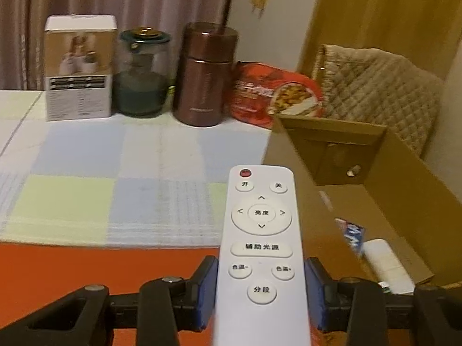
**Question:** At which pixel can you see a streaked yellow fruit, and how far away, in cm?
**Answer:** not visible

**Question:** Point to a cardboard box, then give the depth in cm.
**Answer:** 438,201, 47.1 centimeters

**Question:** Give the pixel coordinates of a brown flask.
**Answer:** 204,75

